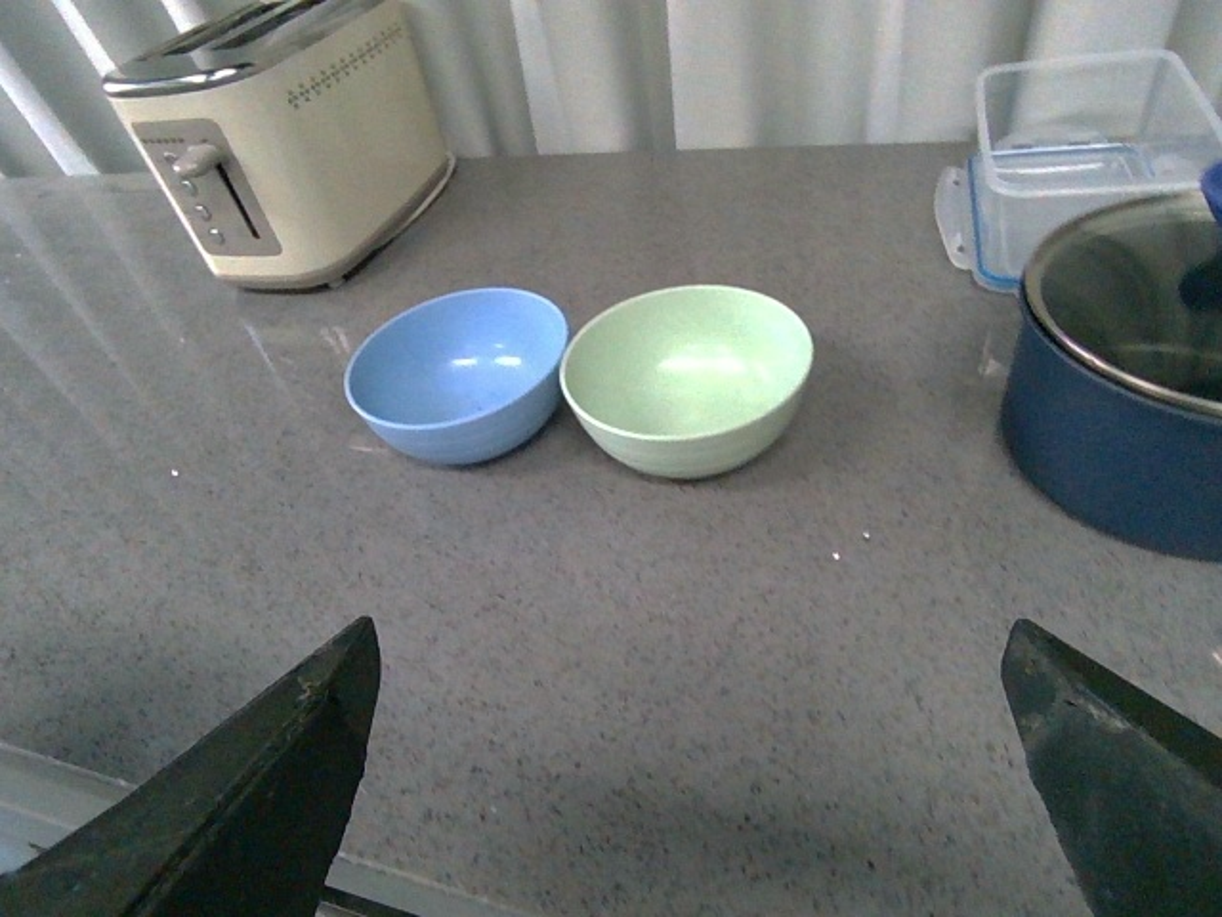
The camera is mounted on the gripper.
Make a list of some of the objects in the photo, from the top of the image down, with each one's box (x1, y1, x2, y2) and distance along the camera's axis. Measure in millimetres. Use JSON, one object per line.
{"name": "beige toaster", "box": [103, 0, 454, 288], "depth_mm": 569}
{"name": "clear plastic container", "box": [936, 50, 1222, 290], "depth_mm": 612}
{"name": "green bowl", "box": [559, 285, 813, 480], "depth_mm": 463}
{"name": "blue bowl", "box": [344, 288, 569, 464], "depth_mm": 496}
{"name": "dark blue pot", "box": [1001, 288, 1222, 562], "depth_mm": 310}

